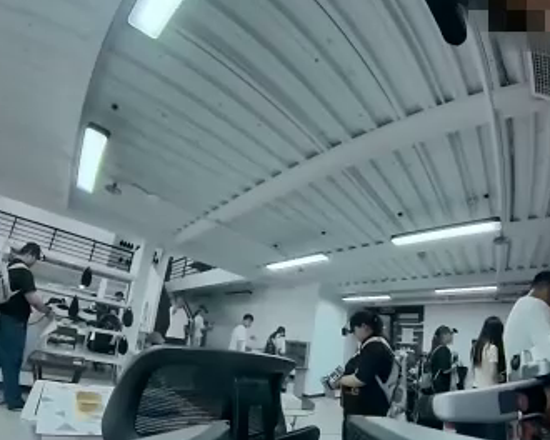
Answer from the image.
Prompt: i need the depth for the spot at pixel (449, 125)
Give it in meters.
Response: 1.631

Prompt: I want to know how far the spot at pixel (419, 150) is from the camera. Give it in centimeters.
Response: 205.9

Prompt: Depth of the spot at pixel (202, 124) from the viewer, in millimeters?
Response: 2241

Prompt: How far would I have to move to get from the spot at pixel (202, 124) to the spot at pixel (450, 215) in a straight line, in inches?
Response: 112.7

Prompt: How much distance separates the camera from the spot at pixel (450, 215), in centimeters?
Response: 270.2

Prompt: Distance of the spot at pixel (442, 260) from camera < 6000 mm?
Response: yes

